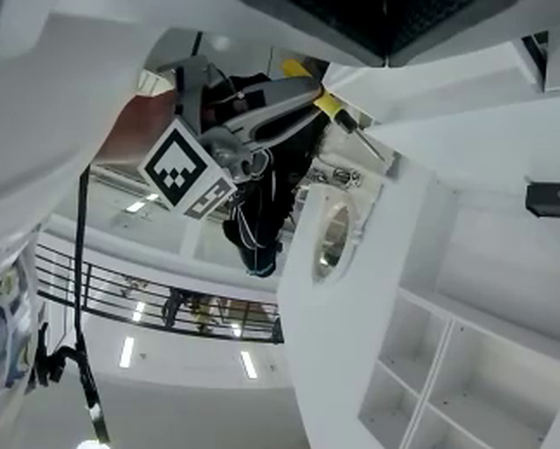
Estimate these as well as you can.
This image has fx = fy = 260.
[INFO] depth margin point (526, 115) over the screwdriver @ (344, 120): 6 cm
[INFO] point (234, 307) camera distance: 511 cm
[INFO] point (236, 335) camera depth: 535 cm
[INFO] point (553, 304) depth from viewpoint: 51 cm
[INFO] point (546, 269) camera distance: 55 cm
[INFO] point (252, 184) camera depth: 138 cm
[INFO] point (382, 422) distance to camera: 95 cm
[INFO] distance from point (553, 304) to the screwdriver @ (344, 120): 89 cm
